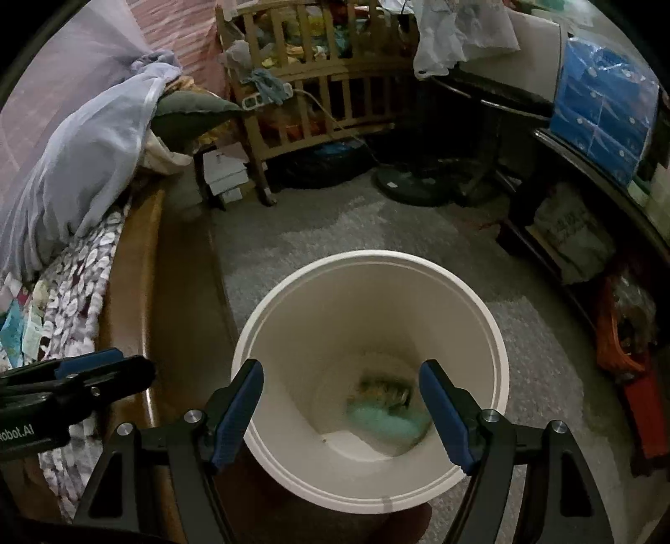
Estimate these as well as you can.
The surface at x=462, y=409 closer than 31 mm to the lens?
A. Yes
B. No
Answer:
B
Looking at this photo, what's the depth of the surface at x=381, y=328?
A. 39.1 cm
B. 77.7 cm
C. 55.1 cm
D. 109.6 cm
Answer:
A
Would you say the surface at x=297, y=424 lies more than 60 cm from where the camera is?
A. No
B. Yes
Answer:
A
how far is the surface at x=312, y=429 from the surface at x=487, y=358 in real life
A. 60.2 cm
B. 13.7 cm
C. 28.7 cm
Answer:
C
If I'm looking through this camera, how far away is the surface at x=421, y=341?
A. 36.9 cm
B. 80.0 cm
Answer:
A
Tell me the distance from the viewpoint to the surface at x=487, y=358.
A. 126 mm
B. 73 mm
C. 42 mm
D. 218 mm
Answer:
D
